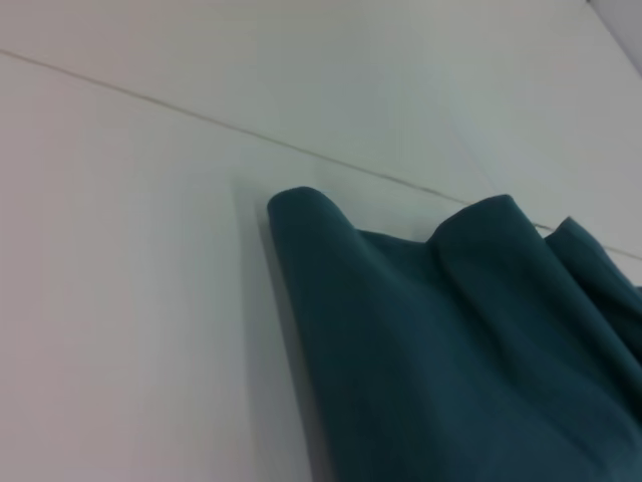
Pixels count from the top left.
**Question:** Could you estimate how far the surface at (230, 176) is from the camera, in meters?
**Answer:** ~0.282 meters

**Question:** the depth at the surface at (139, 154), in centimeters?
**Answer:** ~25.9 centimeters

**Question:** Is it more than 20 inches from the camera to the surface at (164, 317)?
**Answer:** No

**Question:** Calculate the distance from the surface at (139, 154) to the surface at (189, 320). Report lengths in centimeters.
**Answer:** ~8.0 centimeters

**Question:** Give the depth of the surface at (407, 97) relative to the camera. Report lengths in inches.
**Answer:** ~17.1 inches

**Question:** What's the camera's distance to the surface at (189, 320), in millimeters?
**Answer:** ~224 millimeters

